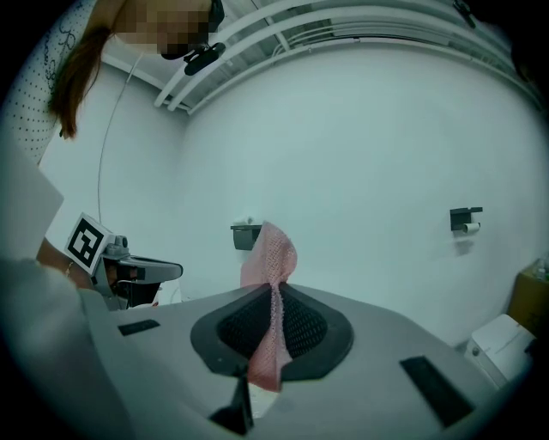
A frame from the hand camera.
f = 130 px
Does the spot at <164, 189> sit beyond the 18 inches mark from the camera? yes
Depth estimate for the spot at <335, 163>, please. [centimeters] I'd say 56.1 centimeters.
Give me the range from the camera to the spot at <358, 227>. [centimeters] It's about 51.1 centimeters away.
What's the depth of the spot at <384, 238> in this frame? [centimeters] It's about 45.9 centimeters away.
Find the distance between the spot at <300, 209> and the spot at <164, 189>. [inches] Straight line: 55.9 inches.
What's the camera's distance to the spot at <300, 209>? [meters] Maybe 0.631 meters.
